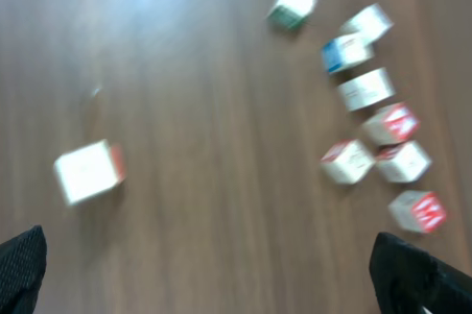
* **breadth of the bird cube at (348,162):** 4 centimetres
